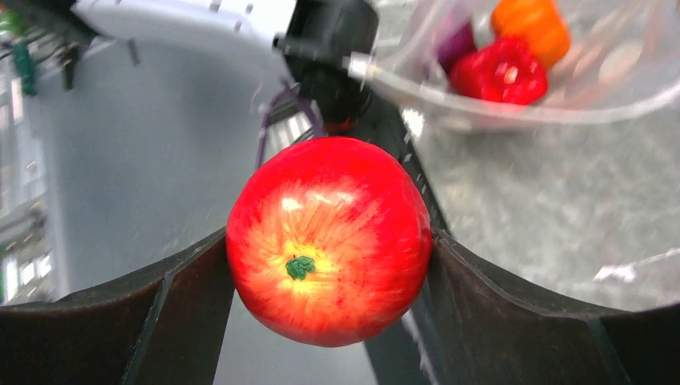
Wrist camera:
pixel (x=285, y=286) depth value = 11.3 cm
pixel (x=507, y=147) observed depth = 36.3 cm
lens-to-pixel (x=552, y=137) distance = 35.4 cm
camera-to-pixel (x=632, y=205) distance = 32.4 cm
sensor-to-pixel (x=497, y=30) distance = 32.8 cm
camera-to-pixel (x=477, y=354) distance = 9.1 cm
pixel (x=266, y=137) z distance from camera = 43.2 cm
